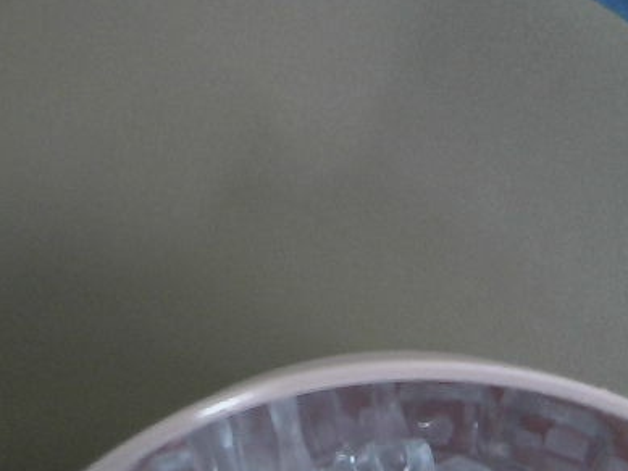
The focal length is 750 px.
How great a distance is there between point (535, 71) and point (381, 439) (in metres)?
0.119

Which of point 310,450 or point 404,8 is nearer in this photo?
point 310,450

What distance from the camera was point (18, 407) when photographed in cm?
23.7

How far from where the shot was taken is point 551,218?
0.751 ft

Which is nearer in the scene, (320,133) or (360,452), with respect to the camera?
(360,452)

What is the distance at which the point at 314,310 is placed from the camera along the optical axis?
0.233 m

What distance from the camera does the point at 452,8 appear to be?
22.3 cm

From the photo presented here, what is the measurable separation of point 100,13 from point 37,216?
0.065 metres

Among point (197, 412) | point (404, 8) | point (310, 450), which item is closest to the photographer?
point (197, 412)

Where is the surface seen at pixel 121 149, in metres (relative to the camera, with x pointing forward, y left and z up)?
(0.229, 0.059, 0.026)

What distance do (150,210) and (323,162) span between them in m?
0.055

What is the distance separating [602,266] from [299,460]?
0.376ft

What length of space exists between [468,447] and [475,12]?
0.126m

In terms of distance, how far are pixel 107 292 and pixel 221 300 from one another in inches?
1.40

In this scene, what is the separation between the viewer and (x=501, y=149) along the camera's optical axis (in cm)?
22.7

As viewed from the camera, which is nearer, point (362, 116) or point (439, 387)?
point (439, 387)

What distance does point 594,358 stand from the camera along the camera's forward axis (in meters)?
0.233

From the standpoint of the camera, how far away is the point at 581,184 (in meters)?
0.228

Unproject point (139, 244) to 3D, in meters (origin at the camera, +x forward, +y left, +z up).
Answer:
(0.231, 0.054, -0.003)

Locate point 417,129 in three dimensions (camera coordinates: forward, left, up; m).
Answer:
(0.227, -0.032, 0.032)

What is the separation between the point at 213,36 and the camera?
0.739 ft

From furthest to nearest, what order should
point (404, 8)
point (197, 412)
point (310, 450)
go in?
point (404, 8), point (310, 450), point (197, 412)

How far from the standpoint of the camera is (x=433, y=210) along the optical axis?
22.9 centimetres
